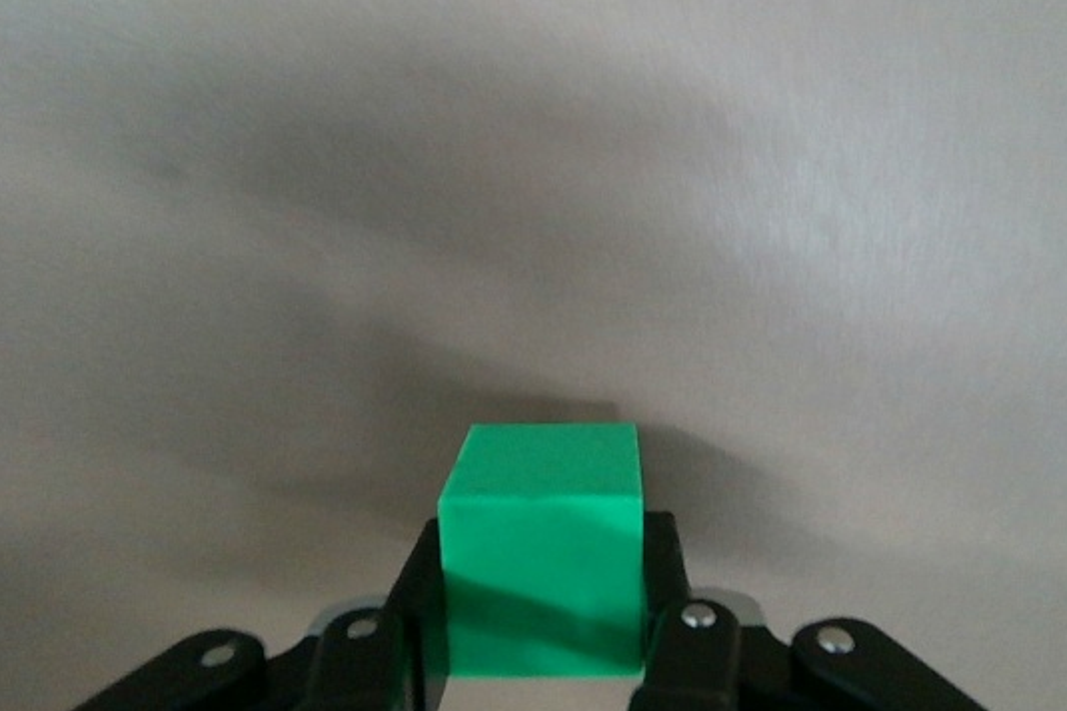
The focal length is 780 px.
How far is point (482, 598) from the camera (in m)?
0.13
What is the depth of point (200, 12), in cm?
16.1
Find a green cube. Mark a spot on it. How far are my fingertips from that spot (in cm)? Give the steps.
Where the fingertips would meet: at (549, 556), depth ≈ 16.4 cm
Green cube: at (544, 500), depth ≈ 13.2 cm
Ahead = object depth − fingertip depth = 13.2 − 16.4 = -3.2 cm
Right of the fingertips ≈ 0.1 cm
Down from the fingertips ≈ -2.1 cm
Straight-line distance = √(ahead² + right² + down²) = √((-3.2)² + 0.1² + (-2.1)²) = 3.8 cm
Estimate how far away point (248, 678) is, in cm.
10.6
